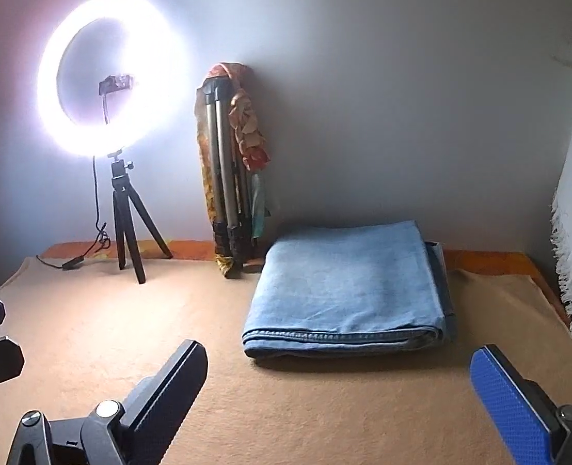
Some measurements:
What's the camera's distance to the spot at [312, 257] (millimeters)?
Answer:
470
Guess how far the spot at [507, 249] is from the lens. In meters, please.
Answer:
0.515
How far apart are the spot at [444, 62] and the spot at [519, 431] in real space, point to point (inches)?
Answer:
20.5
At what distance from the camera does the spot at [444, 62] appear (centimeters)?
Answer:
41.2
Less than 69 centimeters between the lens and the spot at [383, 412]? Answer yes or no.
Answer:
yes
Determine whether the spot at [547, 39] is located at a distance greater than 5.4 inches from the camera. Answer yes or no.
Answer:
yes
